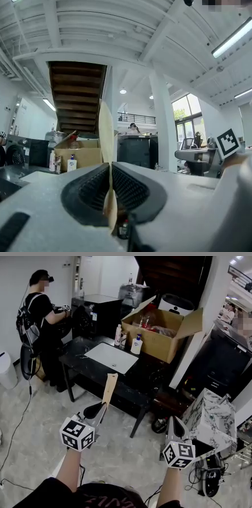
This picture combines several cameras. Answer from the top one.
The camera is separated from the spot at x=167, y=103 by 1.487 meters.
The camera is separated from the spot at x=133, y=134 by 1.409 meters.
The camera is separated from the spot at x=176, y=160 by 1.325 meters.
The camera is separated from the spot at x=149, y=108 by 7.196 meters.
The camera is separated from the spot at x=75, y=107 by 2.067 meters.
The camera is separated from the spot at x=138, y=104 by 6.802 meters.
